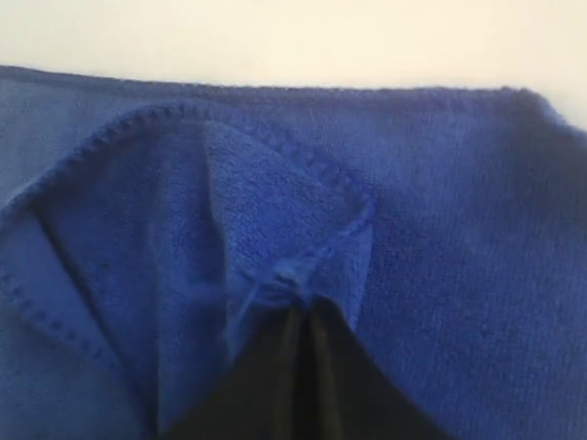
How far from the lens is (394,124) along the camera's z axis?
131 mm

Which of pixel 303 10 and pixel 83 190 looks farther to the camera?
pixel 83 190

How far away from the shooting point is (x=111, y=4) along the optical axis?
189 mm

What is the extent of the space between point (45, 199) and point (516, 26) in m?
0.15

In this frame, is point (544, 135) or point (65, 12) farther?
point (65, 12)

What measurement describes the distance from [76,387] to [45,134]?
0.316ft

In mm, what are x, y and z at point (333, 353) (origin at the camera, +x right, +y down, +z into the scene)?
(7, 24, 91)

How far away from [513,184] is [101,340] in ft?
0.42

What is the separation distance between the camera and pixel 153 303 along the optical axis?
0.16 m

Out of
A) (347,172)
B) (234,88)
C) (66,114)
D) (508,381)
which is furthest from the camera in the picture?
(66,114)

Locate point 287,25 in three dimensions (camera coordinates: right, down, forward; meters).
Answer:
(-0.002, -0.059, 0.151)

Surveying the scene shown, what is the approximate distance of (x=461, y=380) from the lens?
0.377 ft

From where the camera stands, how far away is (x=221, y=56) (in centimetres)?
16.2

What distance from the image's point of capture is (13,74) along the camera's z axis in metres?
0.21

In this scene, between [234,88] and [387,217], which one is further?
[234,88]

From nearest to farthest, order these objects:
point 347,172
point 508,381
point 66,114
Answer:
point 508,381
point 347,172
point 66,114

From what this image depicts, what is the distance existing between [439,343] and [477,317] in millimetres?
11

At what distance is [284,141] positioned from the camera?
5.58 inches

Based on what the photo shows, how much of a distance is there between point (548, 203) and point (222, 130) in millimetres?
89

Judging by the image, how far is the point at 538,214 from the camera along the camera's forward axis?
112 mm

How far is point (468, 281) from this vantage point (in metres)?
0.12

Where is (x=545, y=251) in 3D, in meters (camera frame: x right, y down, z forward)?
(0.055, 0.007, 0.111)
